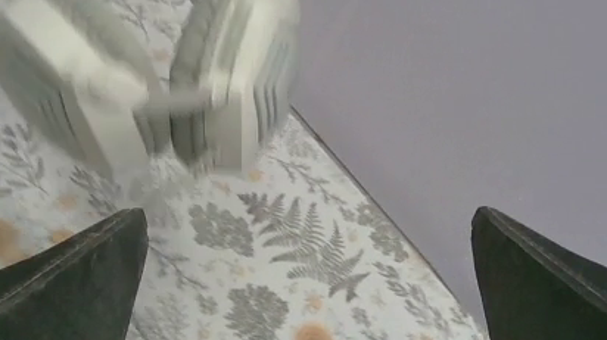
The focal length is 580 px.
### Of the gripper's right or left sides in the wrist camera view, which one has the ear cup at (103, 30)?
left

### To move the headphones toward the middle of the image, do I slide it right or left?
right

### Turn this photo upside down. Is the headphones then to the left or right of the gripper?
right

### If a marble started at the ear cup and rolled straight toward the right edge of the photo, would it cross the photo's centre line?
yes

